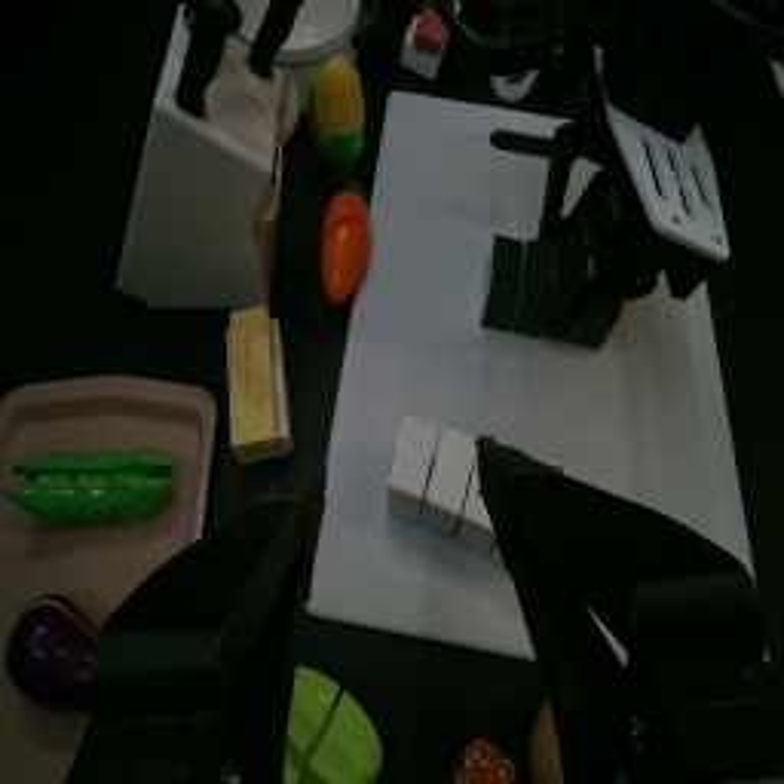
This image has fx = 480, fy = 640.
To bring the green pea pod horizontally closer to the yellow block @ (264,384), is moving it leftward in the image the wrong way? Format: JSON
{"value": "yes"}
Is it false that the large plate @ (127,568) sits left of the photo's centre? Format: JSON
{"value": "no"}
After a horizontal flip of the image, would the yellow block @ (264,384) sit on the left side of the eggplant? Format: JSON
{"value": "yes"}
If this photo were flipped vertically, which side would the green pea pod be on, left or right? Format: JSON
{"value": "left"}
